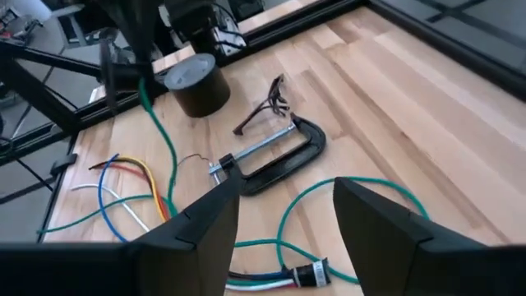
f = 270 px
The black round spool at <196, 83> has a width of 9.2 cm.
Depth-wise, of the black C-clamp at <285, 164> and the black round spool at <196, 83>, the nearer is the black C-clamp.
